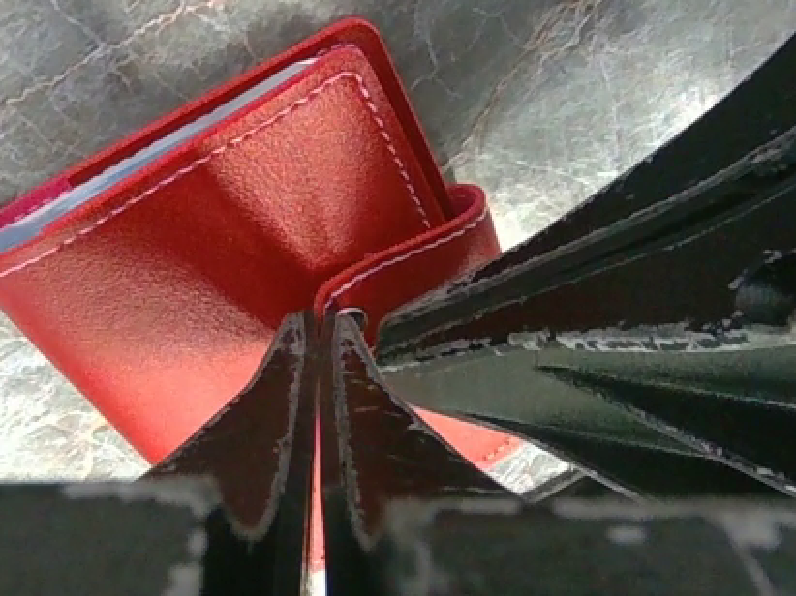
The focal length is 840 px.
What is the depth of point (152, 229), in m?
0.139
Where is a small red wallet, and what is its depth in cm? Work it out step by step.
Pixel: (264, 209)
Endpoints: (46, 354), (421, 133)
Size in the image = √((421 - 46)² + (354 - 133)²) = 435 px
Actual size ≈ 7.6 cm
Depth = focal length × actual size / size in the image = 840 × 7.6 / 435 = 14.7 cm
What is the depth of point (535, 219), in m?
0.177
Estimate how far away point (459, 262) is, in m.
0.155
